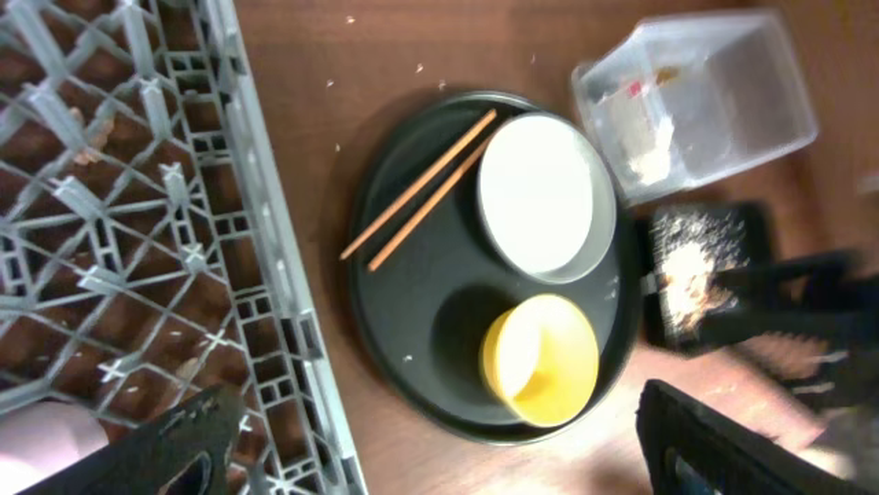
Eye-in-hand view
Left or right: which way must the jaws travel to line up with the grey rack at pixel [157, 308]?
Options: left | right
left
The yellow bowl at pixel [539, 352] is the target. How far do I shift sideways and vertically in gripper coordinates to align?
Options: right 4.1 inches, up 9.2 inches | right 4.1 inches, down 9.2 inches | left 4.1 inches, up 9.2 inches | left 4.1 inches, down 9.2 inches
right 4.1 inches, down 9.2 inches
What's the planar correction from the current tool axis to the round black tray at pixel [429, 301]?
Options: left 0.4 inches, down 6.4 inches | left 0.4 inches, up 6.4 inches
left 0.4 inches, down 6.4 inches
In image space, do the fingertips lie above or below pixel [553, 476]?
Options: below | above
above
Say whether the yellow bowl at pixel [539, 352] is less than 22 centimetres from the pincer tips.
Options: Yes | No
No
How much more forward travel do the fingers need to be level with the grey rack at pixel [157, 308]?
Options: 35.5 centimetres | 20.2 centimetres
20.2 centimetres
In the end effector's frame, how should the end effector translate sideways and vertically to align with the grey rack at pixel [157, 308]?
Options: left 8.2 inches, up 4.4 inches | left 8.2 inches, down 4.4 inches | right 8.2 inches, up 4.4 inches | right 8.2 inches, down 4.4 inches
left 8.2 inches, down 4.4 inches
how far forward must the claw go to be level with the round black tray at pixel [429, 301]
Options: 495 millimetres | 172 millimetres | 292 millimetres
292 millimetres
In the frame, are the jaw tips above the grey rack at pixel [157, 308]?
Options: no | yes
no
